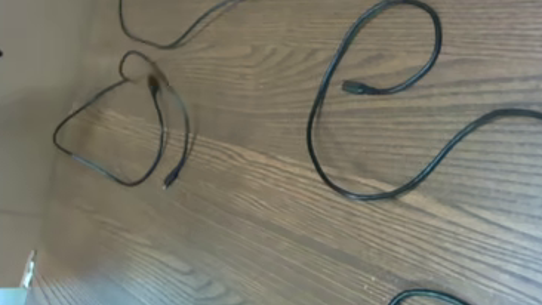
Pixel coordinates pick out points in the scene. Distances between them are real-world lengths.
Tell me the distance between point x=308, y=21 and point x=526, y=54. Round it.
Looks like 0.23 m.
Would you say point x=471, y=98 or point x=31, y=92 is farther from the camera?
Point x=31, y=92, by depth.
Please determine whether point x=445, y=139 is closer to the camera than point x=308, y=21.
yes
From the camera, how far is point x=202, y=194? Round it.
It's roughly 0.61 m from the lens.
If I'm looking through this camera, how far away is point x=526, y=54? Round it.
It's about 0.37 m away.
